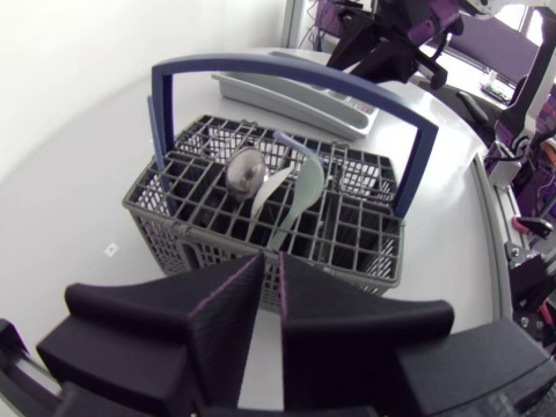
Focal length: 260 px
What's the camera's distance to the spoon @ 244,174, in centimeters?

19.6 centimeters

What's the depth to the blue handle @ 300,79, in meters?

0.147 meters

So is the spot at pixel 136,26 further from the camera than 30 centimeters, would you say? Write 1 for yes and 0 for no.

1

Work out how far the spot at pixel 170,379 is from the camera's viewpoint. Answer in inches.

1.3 inches

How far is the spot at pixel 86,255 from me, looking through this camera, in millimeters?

268 millimeters

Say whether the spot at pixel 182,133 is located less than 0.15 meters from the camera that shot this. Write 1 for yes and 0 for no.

0

